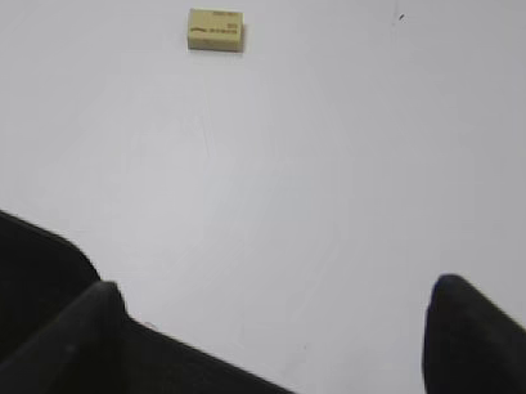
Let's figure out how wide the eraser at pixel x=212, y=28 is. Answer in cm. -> 3.2 cm
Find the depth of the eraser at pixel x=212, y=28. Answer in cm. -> 36.7 cm
